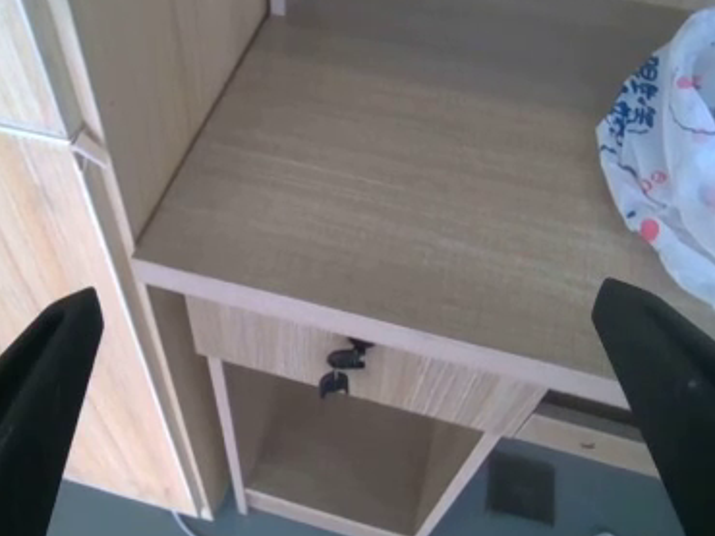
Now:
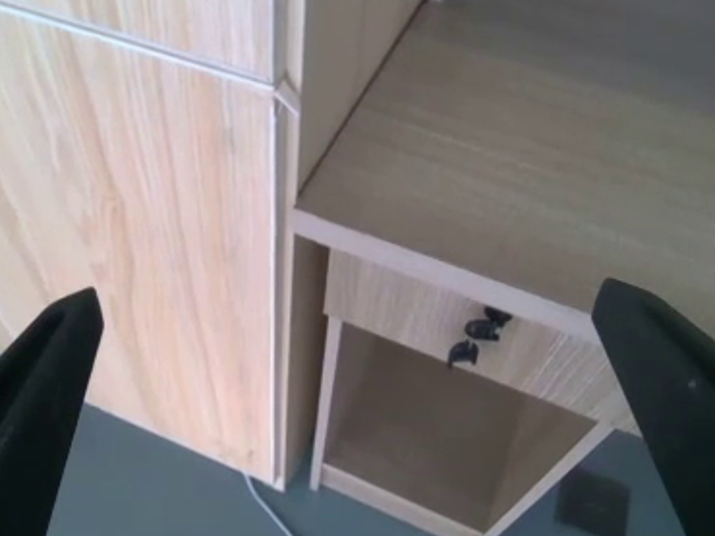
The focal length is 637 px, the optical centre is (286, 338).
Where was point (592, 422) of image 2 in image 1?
[479, 432]
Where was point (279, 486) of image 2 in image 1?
[206, 517]
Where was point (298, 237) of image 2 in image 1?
[148, 285]
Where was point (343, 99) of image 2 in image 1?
[175, 134]
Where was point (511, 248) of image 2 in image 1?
[361, 273]
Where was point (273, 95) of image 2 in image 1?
[71, 149]
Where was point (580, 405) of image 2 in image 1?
[462, 417]
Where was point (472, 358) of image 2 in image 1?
[344, 386]
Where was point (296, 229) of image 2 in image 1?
[142, 277]
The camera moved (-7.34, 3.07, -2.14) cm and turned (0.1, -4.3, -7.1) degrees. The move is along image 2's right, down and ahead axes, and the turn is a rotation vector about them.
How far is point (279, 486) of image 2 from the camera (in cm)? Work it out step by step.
Same point in image 1: (206, 517)
Lens distortion: small
With the camera's turn undone = (206, 517) rotated by (-0.1, 4.3, 7.1) degrees = (233, 509)
Disparity in x = 233 − 279 = -46 px
Pixels from centre = 233 − 286 = -53 px
Depth = (focal length × move right − pixels from centre × move ahead) ÷ disparity = (637 × (-7.34) − (-53) × (-2.14)) ÷ (-46) = (-4675.58 − 113.42) ÷ (-46) = -4789 ÷ (-46) = 104.1 cm
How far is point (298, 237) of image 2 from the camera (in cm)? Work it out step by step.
Same point in image 1: (148, 285)
Lens distortion: small
With the camera's turn undone = (148, 285) rotated by (-0.1, 4.3, 7.1) degrees = (205, 273)
Disparity in x = 205 − 298 = -93 px
Pixels from centre = 205 − 286 = -81 px
Depth = (focal length × move right − pixels from centre × move ahead) ÷ disparity = (637 × (-7.34) − (-81) × (-2.14)) ÷ (-93) = (-4675.58 − 173.34) ÷ (-93) = -4848.92 ÷ (-93) = 52.1 cm
